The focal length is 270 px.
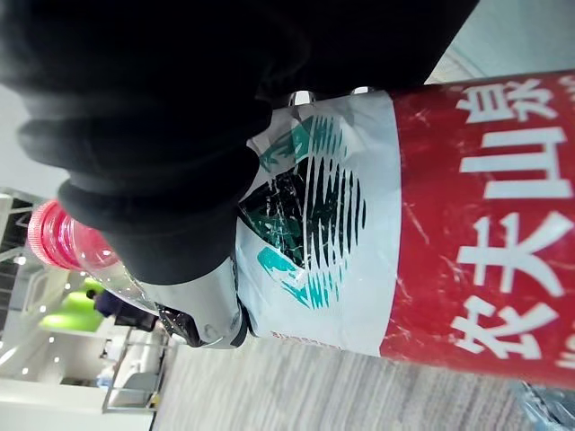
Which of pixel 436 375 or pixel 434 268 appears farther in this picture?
pixel 436 375

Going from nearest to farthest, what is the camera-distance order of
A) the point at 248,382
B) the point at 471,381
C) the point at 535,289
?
the point at 535,289 < the point at 471,381 < the point at 248,382

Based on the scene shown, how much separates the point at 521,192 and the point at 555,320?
2.3cm

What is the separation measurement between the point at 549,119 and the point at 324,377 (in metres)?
0.910

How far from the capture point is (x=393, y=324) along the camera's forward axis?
2.37 inches

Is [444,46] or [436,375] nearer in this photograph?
[444,46]

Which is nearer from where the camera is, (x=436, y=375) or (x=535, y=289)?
(x=535, y=289)

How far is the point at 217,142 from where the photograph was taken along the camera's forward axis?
1.86 inches

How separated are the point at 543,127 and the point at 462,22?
1.29 inches

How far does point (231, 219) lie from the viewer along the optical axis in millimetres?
65

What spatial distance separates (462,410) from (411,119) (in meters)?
0.626

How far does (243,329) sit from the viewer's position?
0.088 meters

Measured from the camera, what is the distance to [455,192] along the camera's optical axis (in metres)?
0.051

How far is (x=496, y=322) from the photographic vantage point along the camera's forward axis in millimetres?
51

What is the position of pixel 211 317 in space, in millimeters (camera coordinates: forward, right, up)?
(74, -19, -25)

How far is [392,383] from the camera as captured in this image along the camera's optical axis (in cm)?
62.0

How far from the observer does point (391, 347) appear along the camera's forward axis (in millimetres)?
64

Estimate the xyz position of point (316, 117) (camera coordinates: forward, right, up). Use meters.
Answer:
(0.064, 0.009, 0.026)

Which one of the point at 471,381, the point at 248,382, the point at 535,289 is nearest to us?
the point at 535,289

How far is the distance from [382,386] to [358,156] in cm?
73.8

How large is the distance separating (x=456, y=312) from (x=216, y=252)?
2.05 inches

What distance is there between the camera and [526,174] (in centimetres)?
4.8

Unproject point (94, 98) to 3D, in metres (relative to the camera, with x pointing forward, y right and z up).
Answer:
(0.042, -0.029, 0.020)
